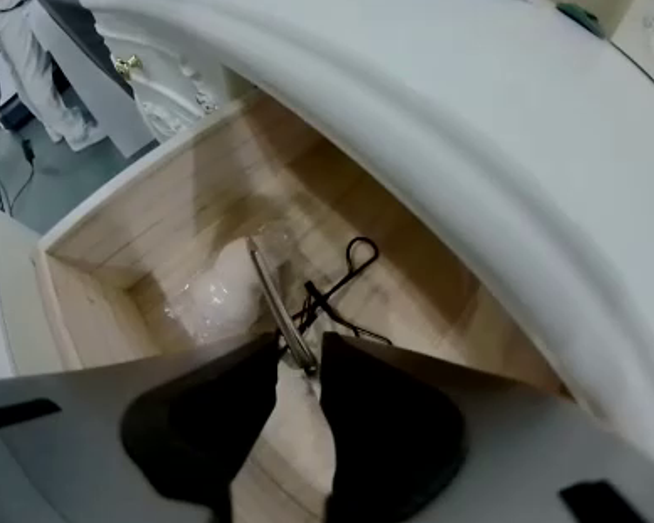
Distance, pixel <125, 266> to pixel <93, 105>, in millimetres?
1101 mm
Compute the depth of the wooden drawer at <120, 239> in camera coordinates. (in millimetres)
118 mm
